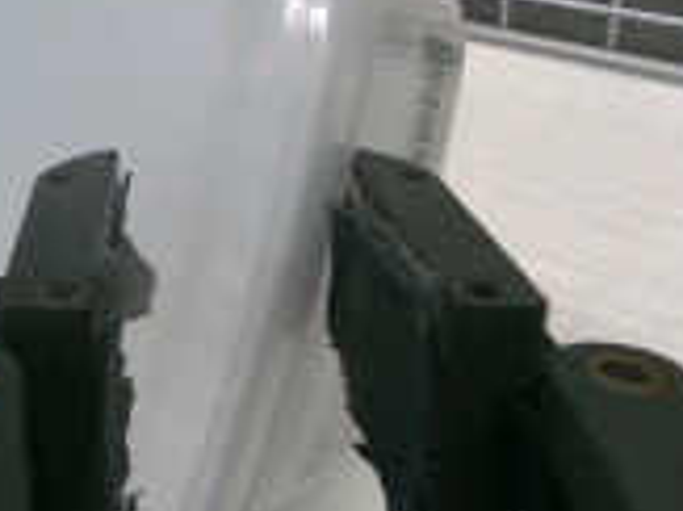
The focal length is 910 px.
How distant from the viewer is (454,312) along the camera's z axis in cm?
7.8

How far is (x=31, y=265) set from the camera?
8.0 centimetres

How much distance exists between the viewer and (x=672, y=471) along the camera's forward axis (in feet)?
0.216

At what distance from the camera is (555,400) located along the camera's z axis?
0.075 meters

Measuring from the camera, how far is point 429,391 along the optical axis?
80 millimetres

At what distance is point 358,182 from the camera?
0.383 feet

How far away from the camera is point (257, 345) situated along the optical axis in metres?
0.131

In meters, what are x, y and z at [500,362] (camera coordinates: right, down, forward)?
(0.012, 0.009, 0.079)

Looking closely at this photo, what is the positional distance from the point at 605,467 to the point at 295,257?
0.064 metres

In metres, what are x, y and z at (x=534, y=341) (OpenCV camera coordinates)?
(0.015, 0.007, 0.080)

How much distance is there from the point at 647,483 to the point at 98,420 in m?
0.042

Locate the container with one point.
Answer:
(43, 131)

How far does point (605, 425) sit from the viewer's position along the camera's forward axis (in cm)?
7.0
